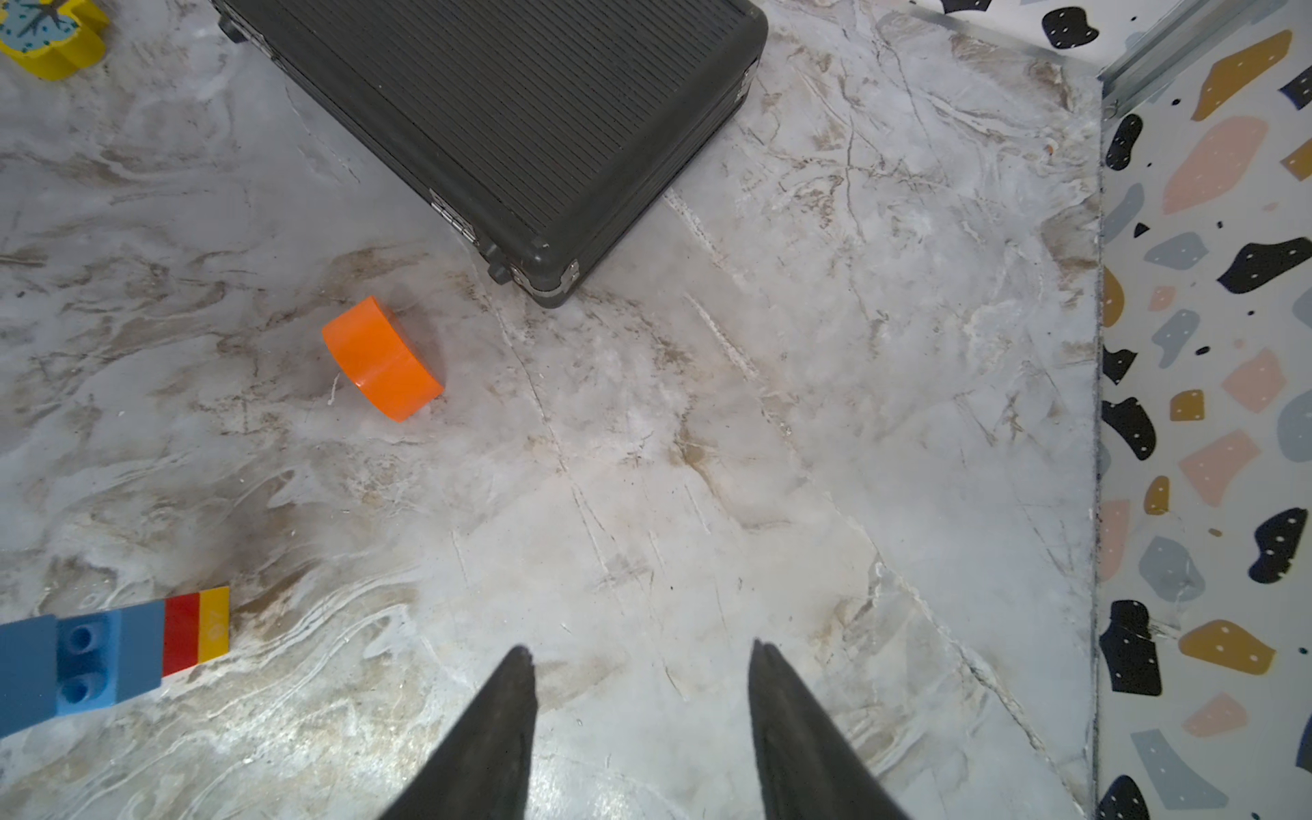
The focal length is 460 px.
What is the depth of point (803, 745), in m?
0.068
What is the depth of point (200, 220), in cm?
28.2
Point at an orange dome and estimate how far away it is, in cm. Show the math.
Pixel: (379, 359)
Endpoints: (353, 381), (405, 344)
Apparent span = sqrt((405 - 353)**2 + (381 - 344)**2) = 64 px
Real span ~ 3.2 cm
Depth = focal length * real span / apparent span = 460 * 3.2 / 64 = 23.0 cm
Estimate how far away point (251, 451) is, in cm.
26.0
